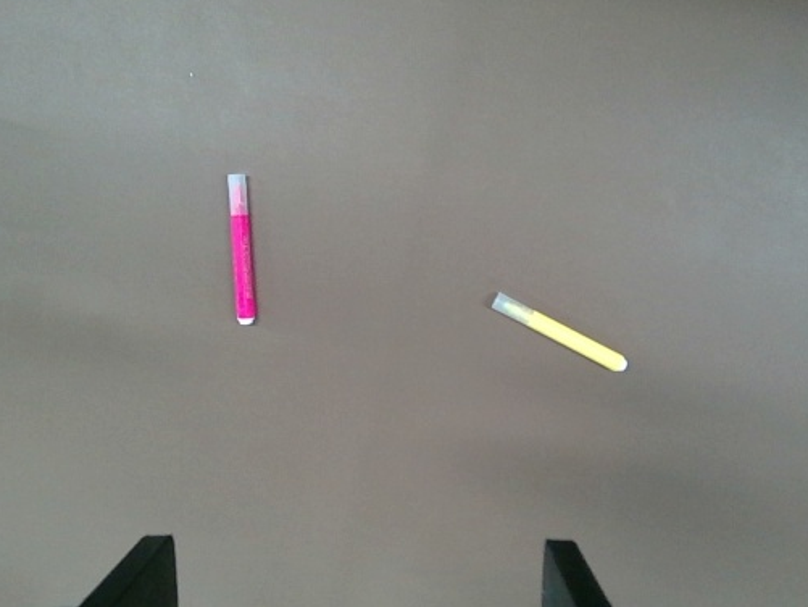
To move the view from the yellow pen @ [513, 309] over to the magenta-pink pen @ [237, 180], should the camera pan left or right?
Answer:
Left.
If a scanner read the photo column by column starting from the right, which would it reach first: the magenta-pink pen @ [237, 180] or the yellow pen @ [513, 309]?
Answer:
The yellow pen.
